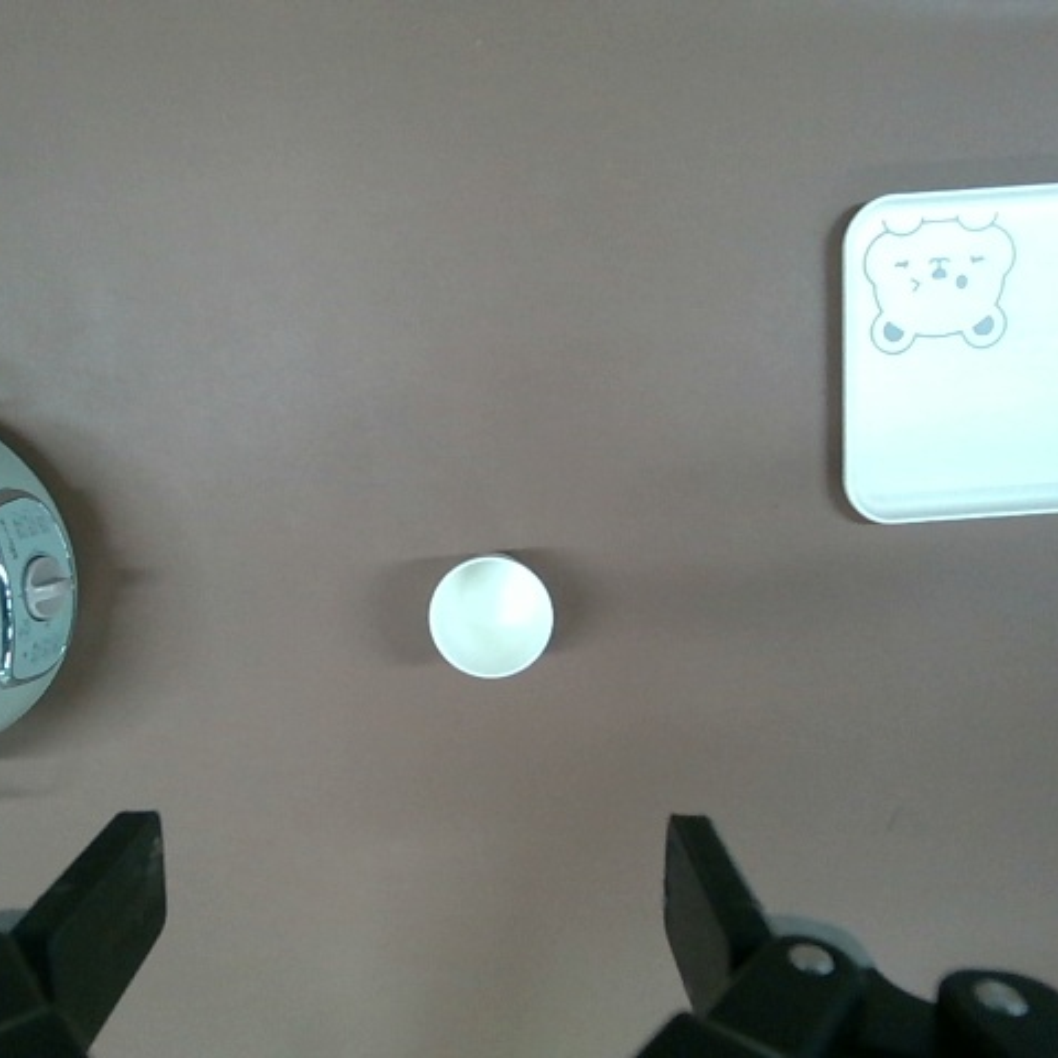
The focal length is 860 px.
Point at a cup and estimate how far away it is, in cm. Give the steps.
Pixel: (492, 611)
Edge pixels: (447, 661), (534, 573)
Apparent size = sqrt((534 - 447)**2 + (661 - 573)**2) = 124 px
Actual size ~ 8.0 cm
Depth = focal length * actual size / apparent size = 860 * 8.0 / 124 = 55.5 cm
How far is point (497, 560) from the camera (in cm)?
56.3
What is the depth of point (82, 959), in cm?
12.0
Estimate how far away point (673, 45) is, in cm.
56.2
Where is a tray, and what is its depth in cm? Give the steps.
Pixel: (1001, 307)
Edge pixels: (1005, 188), (1005, 514)
Apparent size = 514 - 188 = 326 px
Actual size ~ 22.2 cm
Depth = focal length * actual size / apparent size = 860 * 22.2 / 326 = 58.6 cm
